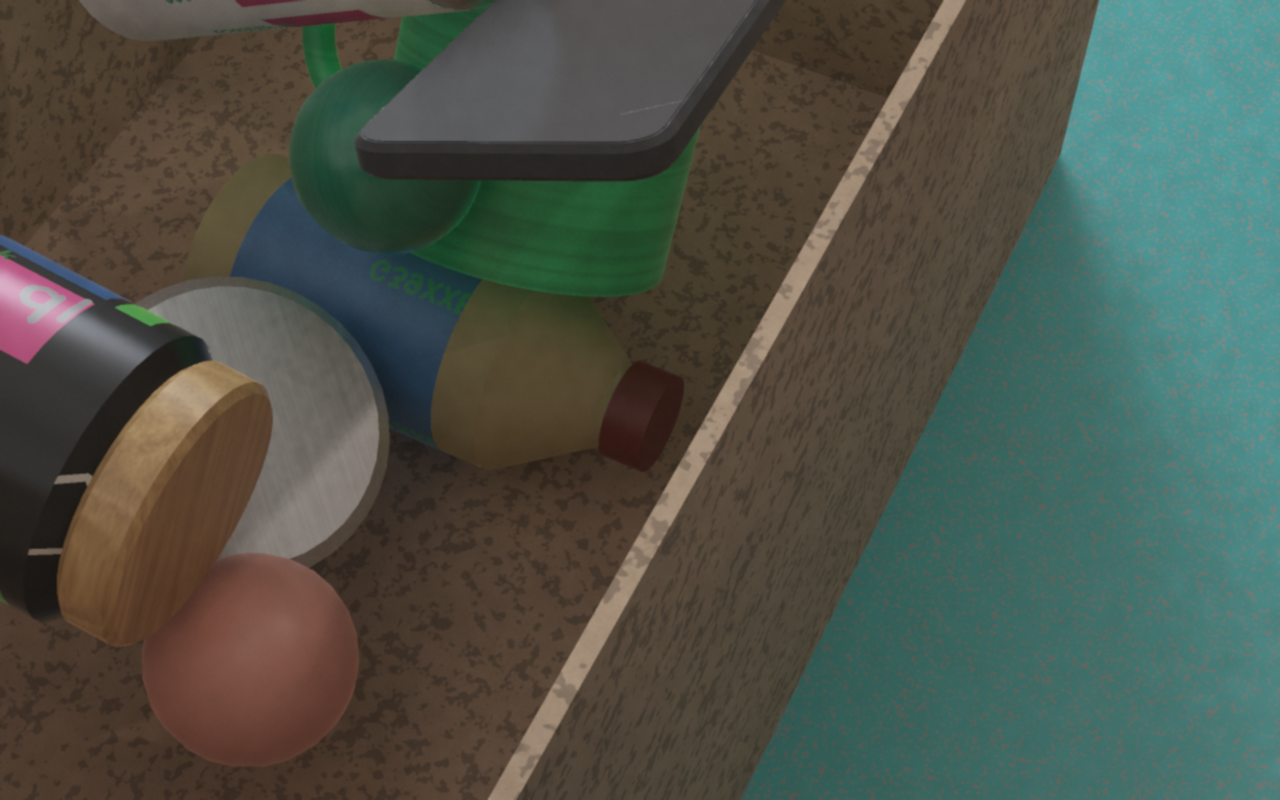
Do you know how wide the ball at (253, 662) is, in millimeters? A rough figure will do. Reply in plain English. The breadth of the ball at (253, 662) is about 52 mm.
Can you tell me whether the bottle at (448, 337) or the jar at (113, 453) is closer to the camera? Reply in plain English. The nearer to the camera, of the bottle at (448, 337) and the jar at (113, 453), is the jar.
The ball at (253, 662) — depth, in millimeters? A rough figure will do. Reply in plain English. In this image, the depth of the ball at (253, 662) is roughly 455 mm.
